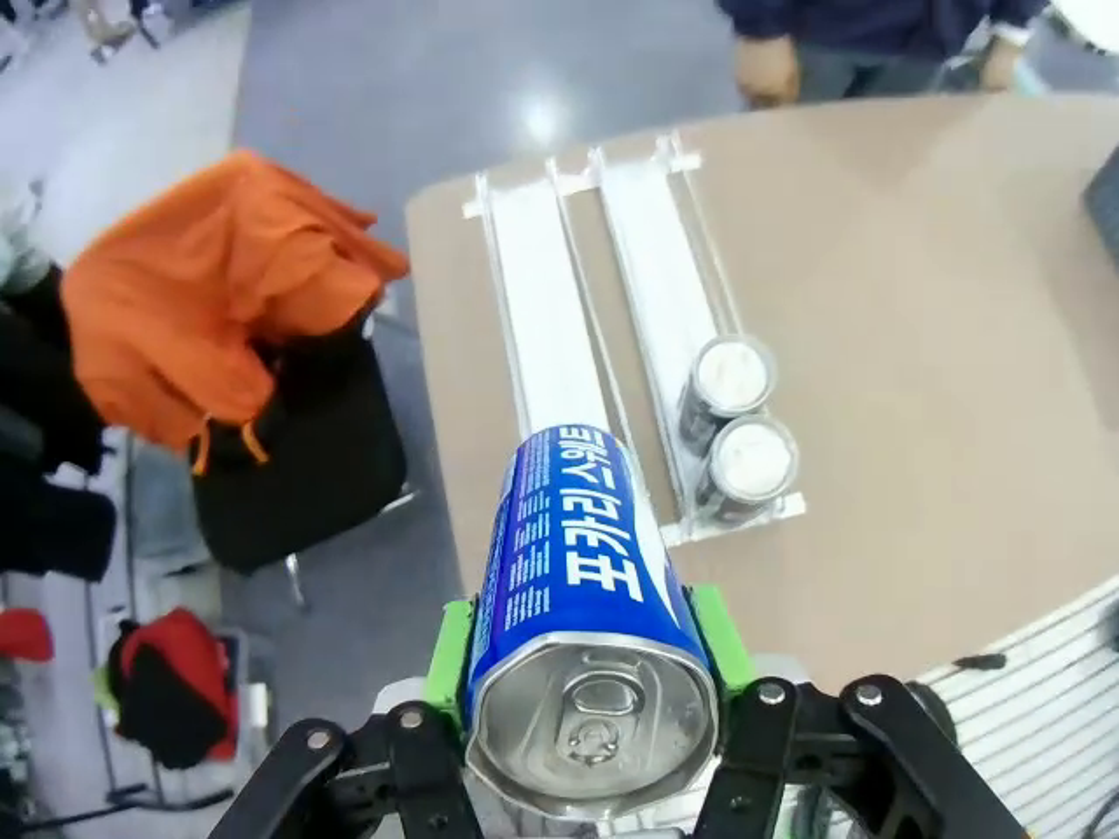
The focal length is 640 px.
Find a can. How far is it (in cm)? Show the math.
Position in the image: (731, 376)
Edges: (696, 359), (741, 414)
Apparent size = √((741 - 696)² + (414 - 359)²) = 71 px
True size ≈ 4.7 cm
Depth = focal length · true size / apparent size = 640 · 4.7 / 71 = 42.4 cm
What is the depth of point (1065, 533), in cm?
47.3
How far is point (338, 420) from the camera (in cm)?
113.4
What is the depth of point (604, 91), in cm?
171.5
